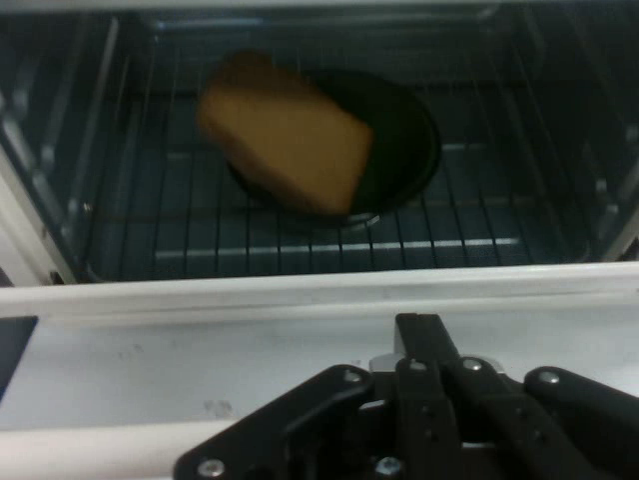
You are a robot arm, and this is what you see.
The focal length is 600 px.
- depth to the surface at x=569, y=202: 0.469 m
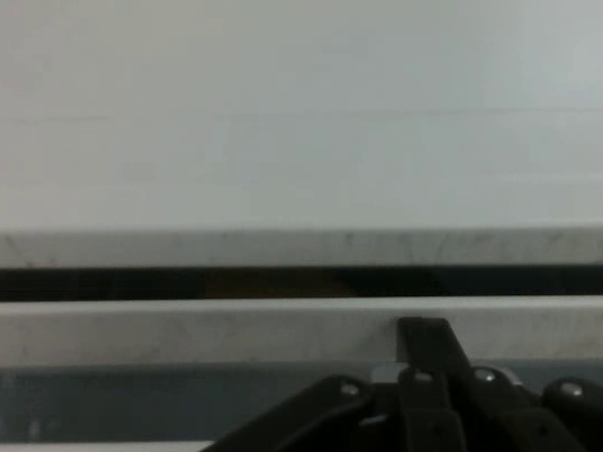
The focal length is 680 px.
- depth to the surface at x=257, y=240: 0.184 m
